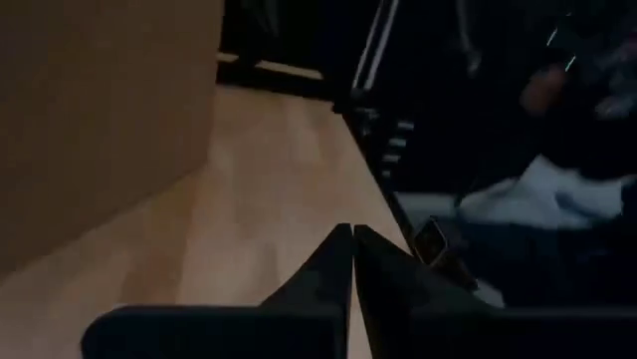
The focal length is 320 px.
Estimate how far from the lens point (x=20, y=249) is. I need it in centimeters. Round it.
25 cm
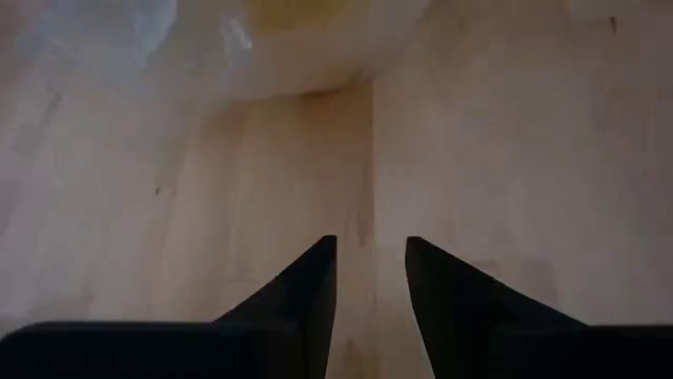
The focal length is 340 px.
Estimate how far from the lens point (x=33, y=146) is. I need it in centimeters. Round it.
27 cm
